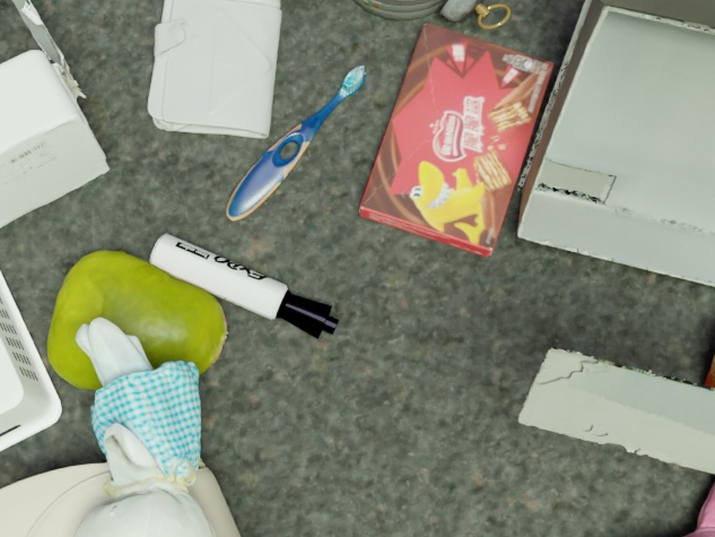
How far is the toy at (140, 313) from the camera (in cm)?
64.8
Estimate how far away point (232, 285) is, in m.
0.65
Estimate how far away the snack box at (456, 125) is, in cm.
67.0
